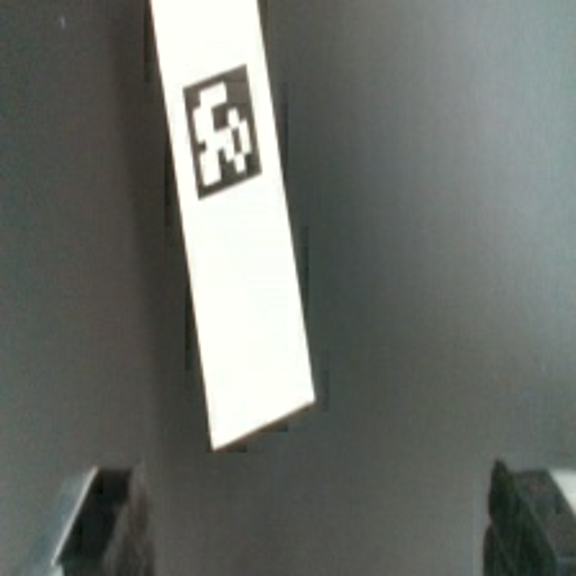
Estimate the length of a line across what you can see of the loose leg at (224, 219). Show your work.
Actual size ~ 3.1 cm
Edge pixels: (183, 225), (287, 211)
Size in pixels = sqrt((287 - 183)**2 + (225 - 211)**2) = 105 px
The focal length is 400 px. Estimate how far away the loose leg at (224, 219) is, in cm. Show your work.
Depth = focal length * actual size / size in pixels = 400 * 3.1 / 105 = 11.8 cm
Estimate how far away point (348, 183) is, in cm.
15.4
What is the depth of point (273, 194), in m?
0.121
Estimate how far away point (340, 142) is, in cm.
15.4
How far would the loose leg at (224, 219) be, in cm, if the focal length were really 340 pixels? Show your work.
Depth = focal length * actual size / size in pixels = 340 * 3.1 / 105 = 10.0 cm
